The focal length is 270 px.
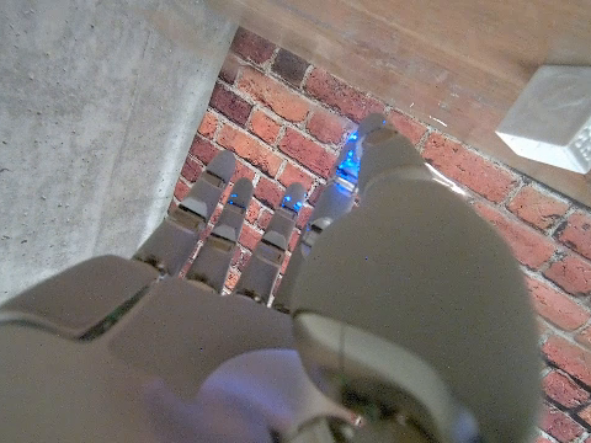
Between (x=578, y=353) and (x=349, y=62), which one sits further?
(x=578, y=353)

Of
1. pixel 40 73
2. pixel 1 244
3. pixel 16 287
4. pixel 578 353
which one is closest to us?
pixel 40 73

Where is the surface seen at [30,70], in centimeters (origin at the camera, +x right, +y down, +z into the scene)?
(-40.5, -21.3, 38.4)

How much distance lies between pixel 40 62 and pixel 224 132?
391 millimetres

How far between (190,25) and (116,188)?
0.40 meters

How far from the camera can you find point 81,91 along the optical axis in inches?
18.46

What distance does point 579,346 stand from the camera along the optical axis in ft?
2.08

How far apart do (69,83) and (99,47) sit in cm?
7.9

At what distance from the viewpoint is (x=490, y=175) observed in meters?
0.61

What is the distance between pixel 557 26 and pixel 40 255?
824mm

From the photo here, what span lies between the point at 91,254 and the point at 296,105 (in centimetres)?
64.7

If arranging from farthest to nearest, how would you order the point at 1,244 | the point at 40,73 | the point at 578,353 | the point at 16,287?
the point at 578,353 → the point at 16,287 → the point at 1,244 → the point at 40,73

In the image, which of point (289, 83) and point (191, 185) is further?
point (191, 185)

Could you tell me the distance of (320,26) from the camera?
409 mm

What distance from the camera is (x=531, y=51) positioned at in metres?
0.24

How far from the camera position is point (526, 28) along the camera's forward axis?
0.22 metres

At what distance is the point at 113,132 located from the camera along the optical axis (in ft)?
1.88

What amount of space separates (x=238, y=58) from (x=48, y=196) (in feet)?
1.68

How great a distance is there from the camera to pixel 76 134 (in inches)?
19.55

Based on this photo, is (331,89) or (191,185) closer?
(331,89)

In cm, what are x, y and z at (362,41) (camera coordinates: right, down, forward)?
(8.7, -22.2, 38.5)

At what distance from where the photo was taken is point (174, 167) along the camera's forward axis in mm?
793

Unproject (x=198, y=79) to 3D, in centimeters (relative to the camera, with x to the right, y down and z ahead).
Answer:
(-25.9, -34.9, 71.5)
